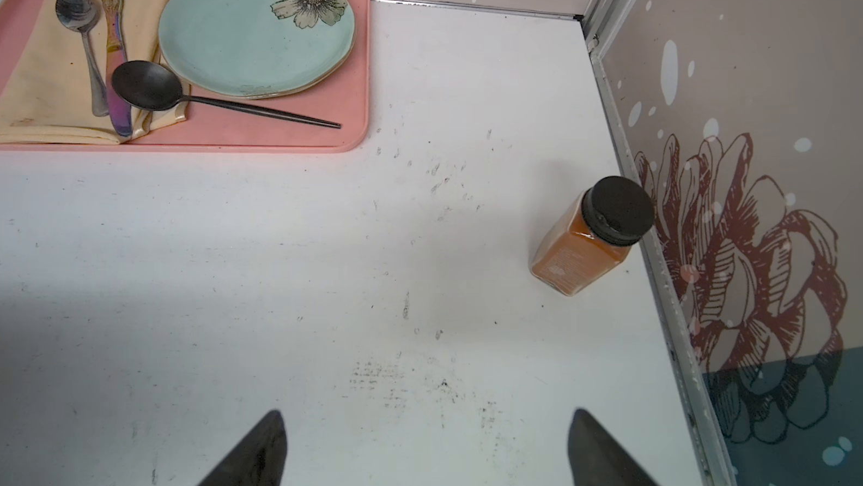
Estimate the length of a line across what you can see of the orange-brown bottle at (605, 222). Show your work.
True size ≈ 10.4 cm
Opposite edges: (552, 286), (638, 184)
Apparent size = sqrt((638 - 552)^2 + (286 - 184)^2) = 133 px
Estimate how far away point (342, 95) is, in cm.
38.6
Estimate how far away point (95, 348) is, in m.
0.264
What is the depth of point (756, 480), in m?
0.294
